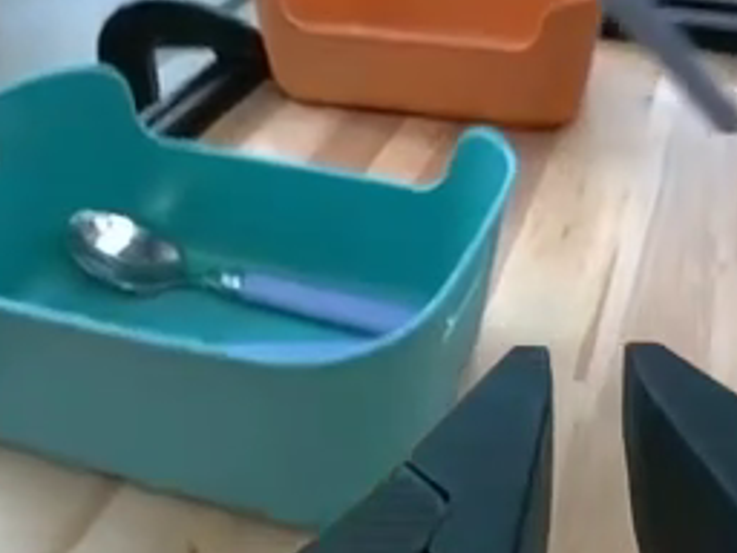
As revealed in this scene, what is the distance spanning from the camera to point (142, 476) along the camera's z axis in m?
0.303

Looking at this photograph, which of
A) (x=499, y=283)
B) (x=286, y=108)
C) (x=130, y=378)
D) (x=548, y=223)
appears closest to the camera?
(x=130, y=378)

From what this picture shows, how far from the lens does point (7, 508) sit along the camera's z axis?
309mm

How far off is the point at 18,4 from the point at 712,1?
3.103 meters

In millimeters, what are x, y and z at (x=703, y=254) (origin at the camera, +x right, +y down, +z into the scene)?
(151, -9, 403)

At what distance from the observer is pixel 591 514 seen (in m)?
0.288

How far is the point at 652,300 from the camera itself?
1.236 feet

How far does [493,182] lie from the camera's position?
31.6 centimetres

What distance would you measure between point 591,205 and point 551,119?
84 millimetres

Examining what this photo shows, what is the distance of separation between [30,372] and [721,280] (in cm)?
26.8

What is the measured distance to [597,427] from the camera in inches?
12.57

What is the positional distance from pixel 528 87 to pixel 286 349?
0.216 m

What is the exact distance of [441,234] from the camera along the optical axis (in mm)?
353

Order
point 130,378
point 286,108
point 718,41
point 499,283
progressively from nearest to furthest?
point 130,378 → point 499,283 → point 286,108 → point 718,41

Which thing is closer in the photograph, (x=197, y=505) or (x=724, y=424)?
(x=724, y=424)

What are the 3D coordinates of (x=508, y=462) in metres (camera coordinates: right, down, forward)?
(0.011, 0.015, 0.074)

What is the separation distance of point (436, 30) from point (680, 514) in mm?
567

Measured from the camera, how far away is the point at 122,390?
0.881 feet

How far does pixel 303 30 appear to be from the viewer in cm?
51.1

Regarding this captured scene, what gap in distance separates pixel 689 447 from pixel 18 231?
1.145ft

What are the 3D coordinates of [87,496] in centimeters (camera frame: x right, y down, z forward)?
(-8.5, 6.8, 31.0)

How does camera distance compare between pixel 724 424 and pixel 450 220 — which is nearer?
pixel 724 424

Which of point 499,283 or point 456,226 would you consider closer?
point 456,226
